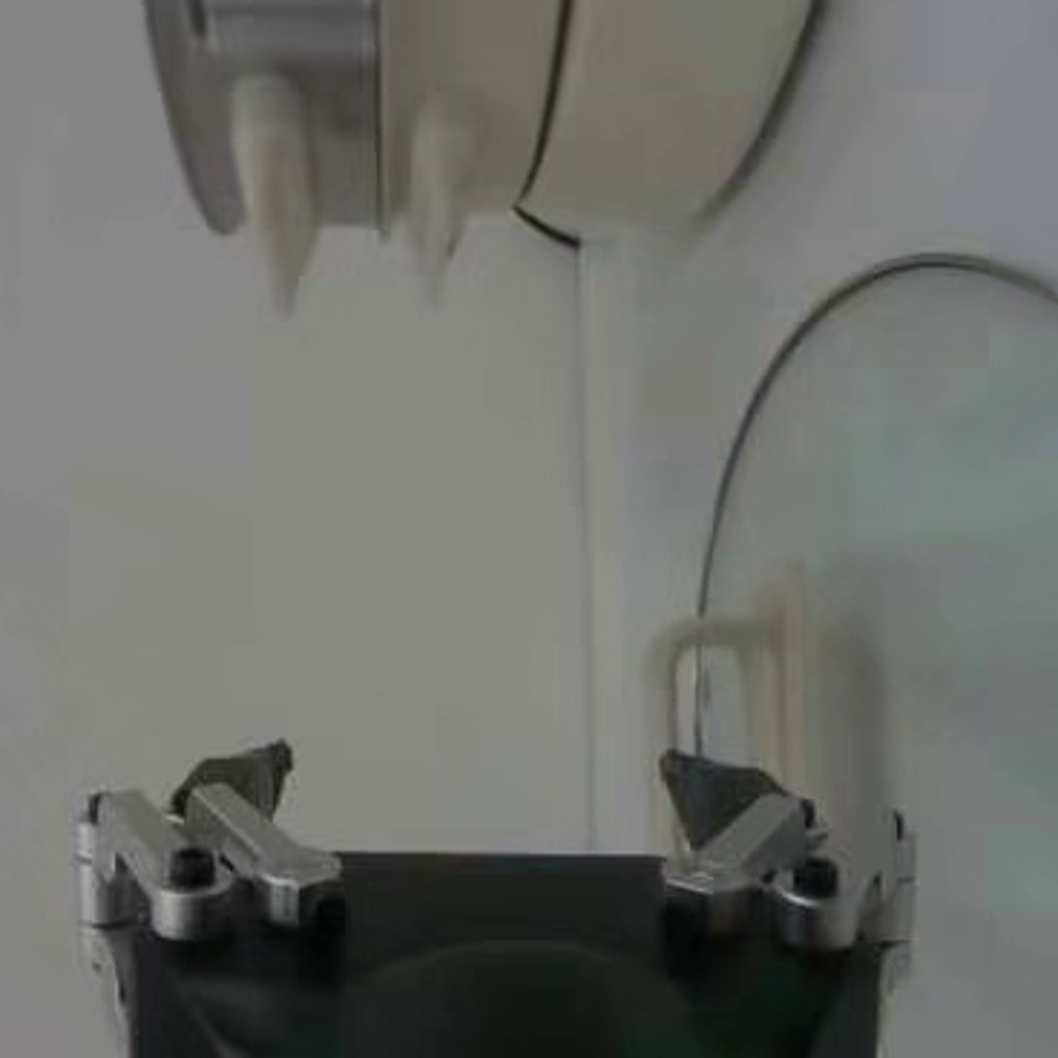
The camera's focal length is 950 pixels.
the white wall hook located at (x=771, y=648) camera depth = 34.7 cm.
